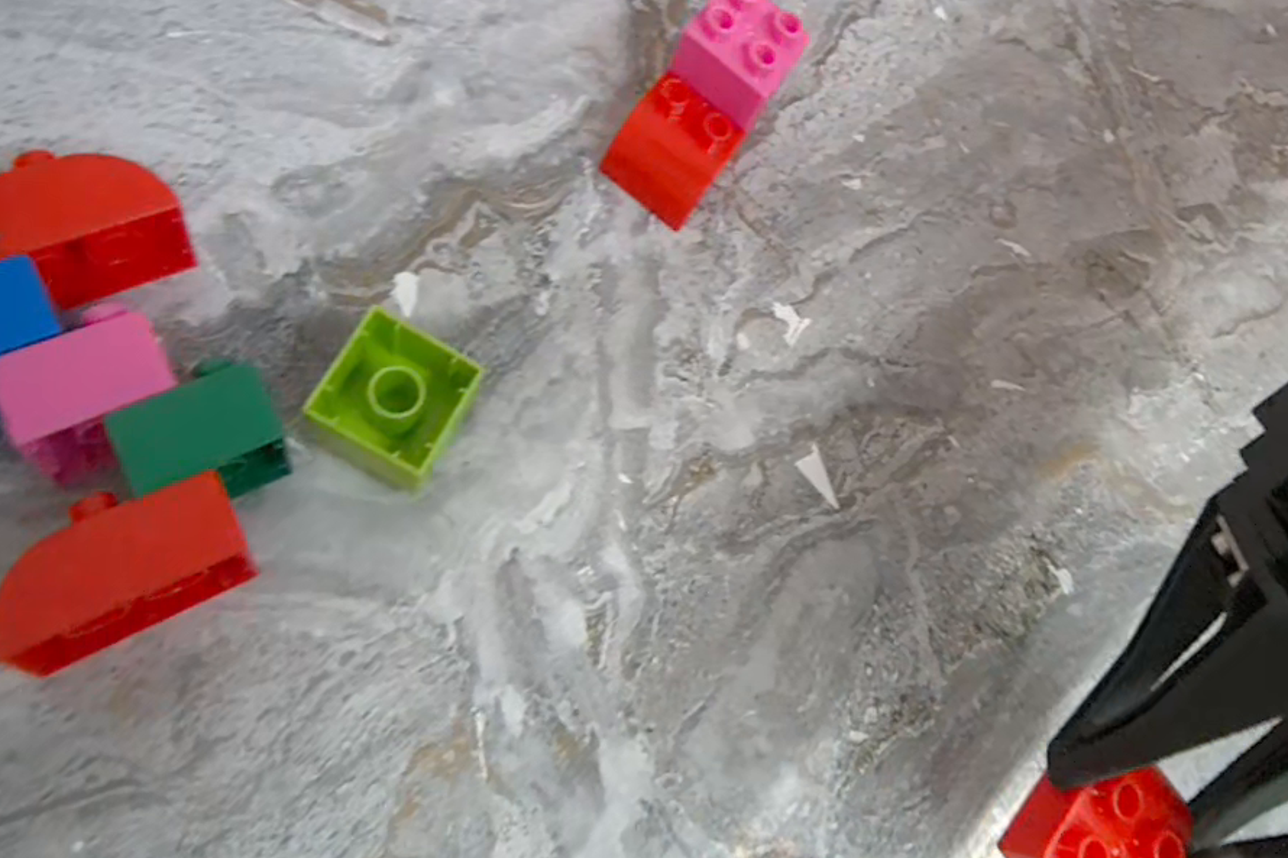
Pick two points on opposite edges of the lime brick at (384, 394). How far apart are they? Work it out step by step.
Actual size ≈ 3.3 cm
Edges: (334, 363), (448, 434)
Apparent size = √((448 - 334)² + (434 - 363)²) = 134 px
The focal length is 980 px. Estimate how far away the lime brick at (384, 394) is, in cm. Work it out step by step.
Depth = focal length × actual size / apparent size = 980 × 3.3 / 134 = 24.1 cm
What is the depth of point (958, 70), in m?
0.385
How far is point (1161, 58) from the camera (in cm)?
43.5
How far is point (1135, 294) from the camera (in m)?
0.380
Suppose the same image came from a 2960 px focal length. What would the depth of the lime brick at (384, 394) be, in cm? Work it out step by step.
Depth = focal length × actual size / apparent size = 2960 × 3.3 / 134 = 72.9 cm
